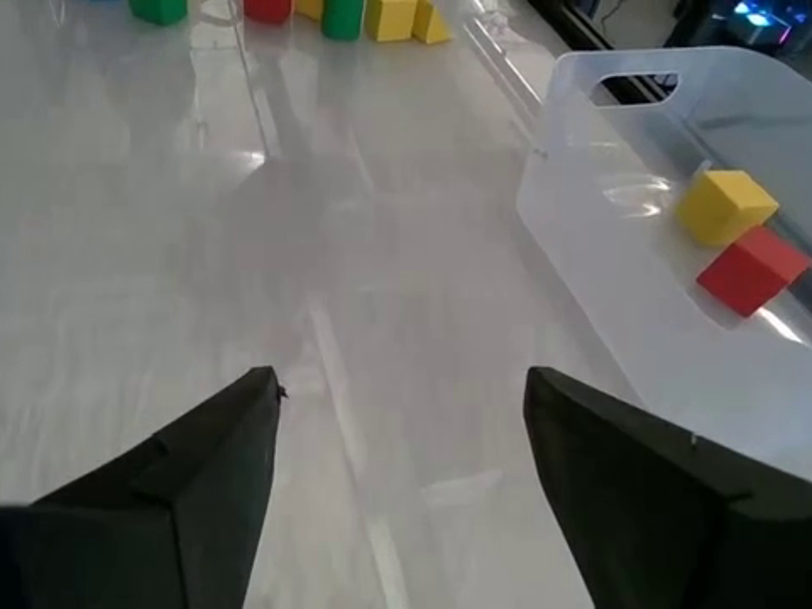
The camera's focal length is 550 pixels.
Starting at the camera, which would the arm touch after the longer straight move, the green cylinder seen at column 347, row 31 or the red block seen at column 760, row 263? the green cylinder
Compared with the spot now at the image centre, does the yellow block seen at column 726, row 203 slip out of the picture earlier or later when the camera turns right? later
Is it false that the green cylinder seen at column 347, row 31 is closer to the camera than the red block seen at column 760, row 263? yes
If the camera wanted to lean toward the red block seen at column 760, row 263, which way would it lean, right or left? right
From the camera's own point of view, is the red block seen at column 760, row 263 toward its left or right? right
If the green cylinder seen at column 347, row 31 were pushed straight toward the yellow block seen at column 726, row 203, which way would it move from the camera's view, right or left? right
